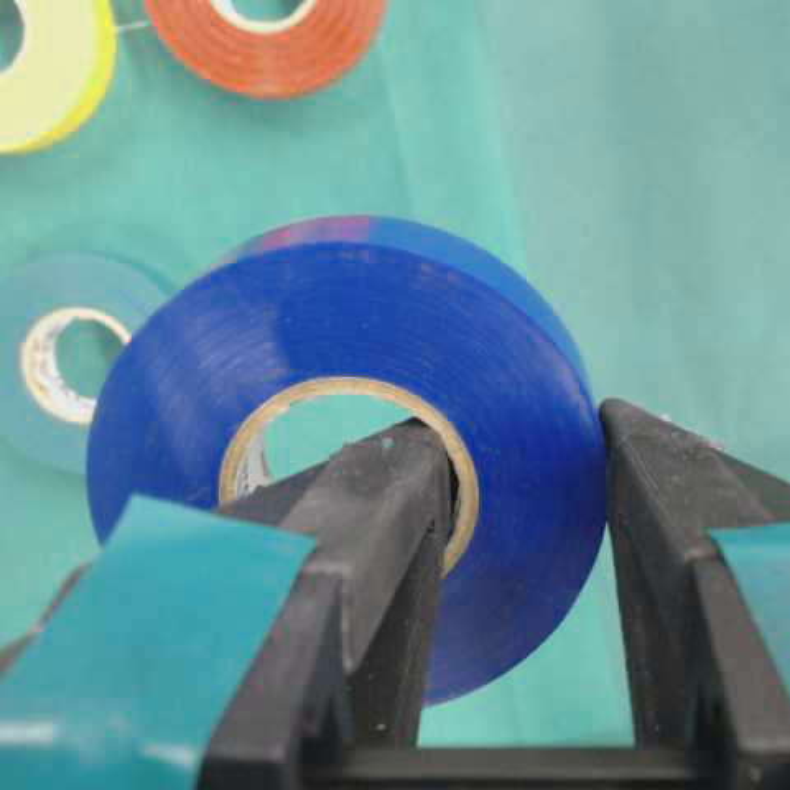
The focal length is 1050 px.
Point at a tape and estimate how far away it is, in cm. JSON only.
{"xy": [283, 58], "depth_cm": 33.3}
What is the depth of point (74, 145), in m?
0.347
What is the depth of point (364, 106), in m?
0.352
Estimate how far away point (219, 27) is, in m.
0.328
